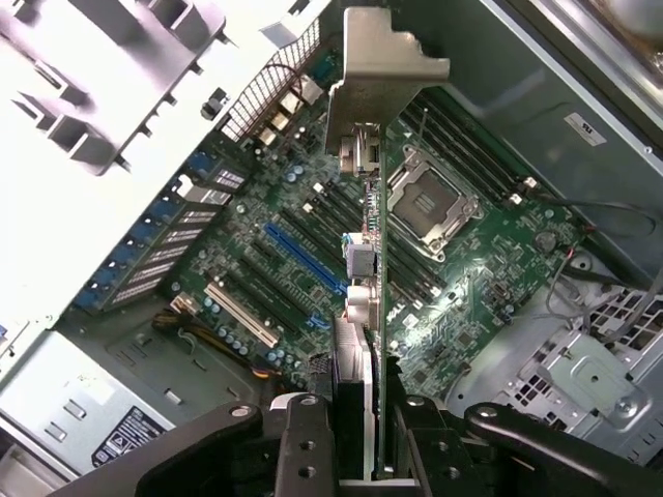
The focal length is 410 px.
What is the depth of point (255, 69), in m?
0.239
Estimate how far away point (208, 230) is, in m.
0.395
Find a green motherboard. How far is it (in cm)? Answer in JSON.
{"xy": [272, 251], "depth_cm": 39.6}
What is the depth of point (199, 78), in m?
0.401
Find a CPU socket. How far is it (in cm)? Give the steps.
Position in the image: (429, 207)
Edges: (393, 173), (456, 232)
Span in the image = sqrt((456 - 393)**2 + (232 - 173)**2) = 86 px
Real span ~ 8.3 cm
Depth = focal length * real span / span in the image = 410 * 8.3 / 86 = 39.6 cm
